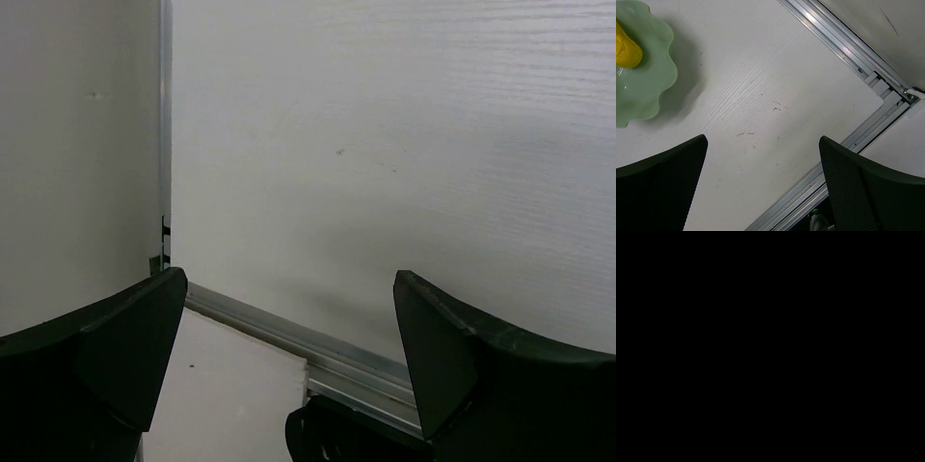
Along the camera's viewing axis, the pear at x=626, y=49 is 35 cm out.
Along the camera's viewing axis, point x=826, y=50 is 34 cm out.
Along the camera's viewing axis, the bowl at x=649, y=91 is 39 cm out.
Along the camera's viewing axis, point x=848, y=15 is 33 cm out.
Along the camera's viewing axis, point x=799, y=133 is 35 cm out.
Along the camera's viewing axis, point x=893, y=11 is 26 cm out.
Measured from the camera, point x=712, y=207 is 38 cm away.
